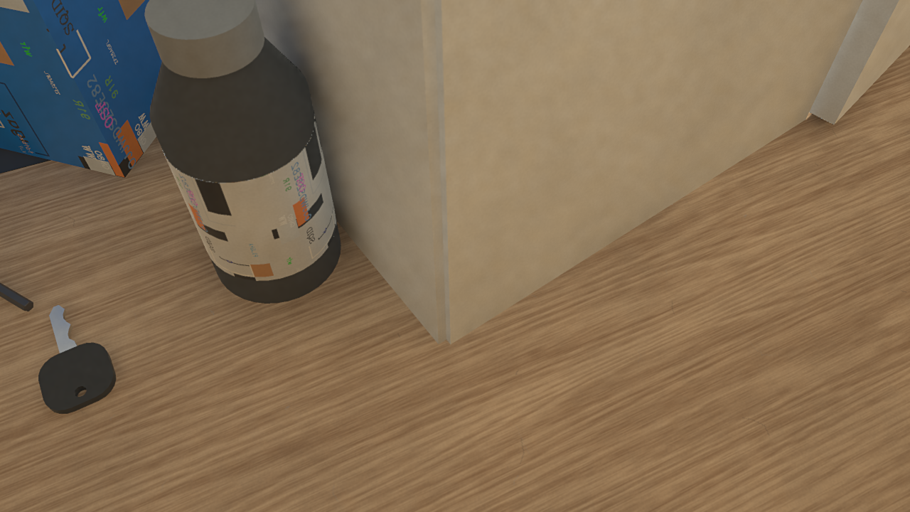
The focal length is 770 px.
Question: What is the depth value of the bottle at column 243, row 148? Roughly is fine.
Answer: ~23 centimeters

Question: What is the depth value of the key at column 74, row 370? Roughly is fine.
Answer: ~27 centimeters

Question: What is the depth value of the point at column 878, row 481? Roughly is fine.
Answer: ~24 centimeters

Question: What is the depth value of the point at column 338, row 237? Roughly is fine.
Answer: ~30 centimeters

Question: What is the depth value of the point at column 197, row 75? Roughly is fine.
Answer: ~21 centimeters

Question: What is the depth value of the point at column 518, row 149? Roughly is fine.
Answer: ~22 centimeters

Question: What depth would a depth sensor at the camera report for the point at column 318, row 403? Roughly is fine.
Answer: ~26 centimeters

